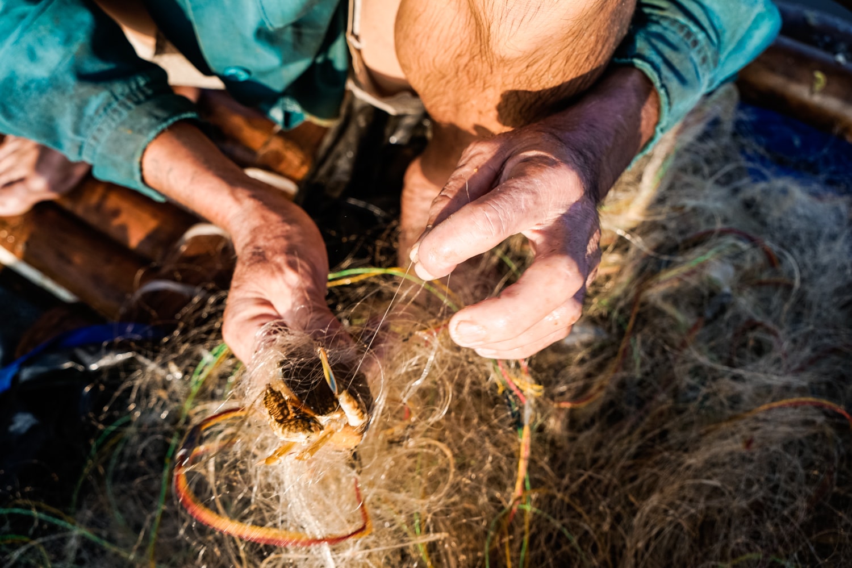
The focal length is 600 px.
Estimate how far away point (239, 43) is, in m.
0.58
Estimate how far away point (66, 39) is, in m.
0.53
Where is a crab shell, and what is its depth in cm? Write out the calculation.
Position in the image: (313, 421)
Edge pixels: (263, 405), (364, 427)
Size in pixels = √((364 − 263)² + (427 − 405)²) = 103 px
True size ≈ 7.0 cm
Distance from the camera = focal length × true size ÷ size in pixels = 600 × 7.0 ÷ 103 = 40.8 cm
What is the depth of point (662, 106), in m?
0.54
